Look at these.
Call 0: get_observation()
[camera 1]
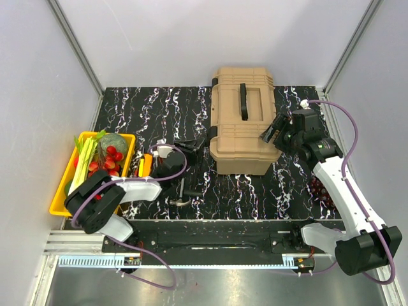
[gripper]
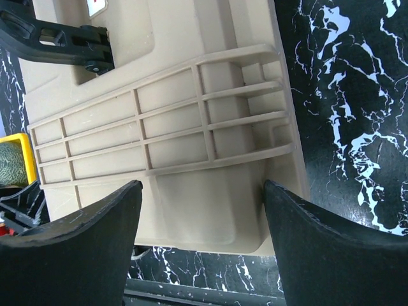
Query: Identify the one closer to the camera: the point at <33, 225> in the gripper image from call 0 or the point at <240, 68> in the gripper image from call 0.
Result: the point at <240, 68> in the gripper image from call 0
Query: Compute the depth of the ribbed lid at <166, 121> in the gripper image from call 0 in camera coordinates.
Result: about 15.0 centimeters
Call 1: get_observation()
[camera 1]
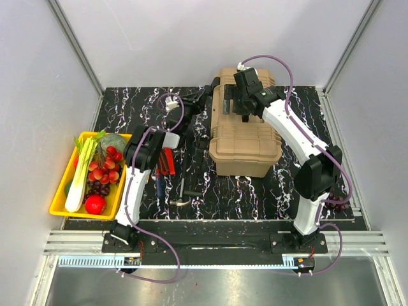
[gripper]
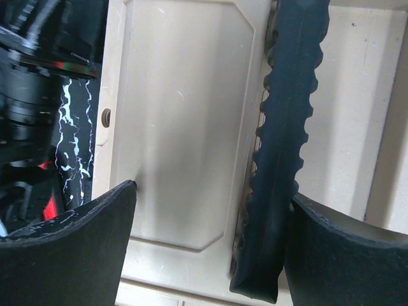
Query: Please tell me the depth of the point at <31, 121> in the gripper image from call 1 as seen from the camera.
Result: about 24.1 centimeters
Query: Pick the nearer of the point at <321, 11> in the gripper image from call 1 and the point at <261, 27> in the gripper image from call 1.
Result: the point at <321, 11> in the gripper image from call 1
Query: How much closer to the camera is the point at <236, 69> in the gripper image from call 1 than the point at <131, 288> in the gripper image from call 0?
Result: 39.2 centimeters
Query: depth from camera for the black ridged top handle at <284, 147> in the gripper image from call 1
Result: about 10.3 centimeters
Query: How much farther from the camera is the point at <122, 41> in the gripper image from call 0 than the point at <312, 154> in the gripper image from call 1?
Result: 3.3 centimeters
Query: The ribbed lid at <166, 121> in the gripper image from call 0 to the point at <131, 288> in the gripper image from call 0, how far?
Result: about 50.6 centimeters
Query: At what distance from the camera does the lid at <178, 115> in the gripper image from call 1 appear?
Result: about 14.5 centimeters
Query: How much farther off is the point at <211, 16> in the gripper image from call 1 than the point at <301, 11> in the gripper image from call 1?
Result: about 3.6 centimeters
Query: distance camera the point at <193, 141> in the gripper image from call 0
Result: about 14.3 centimeters
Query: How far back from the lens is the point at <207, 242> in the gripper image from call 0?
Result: about 15.0 centimeters
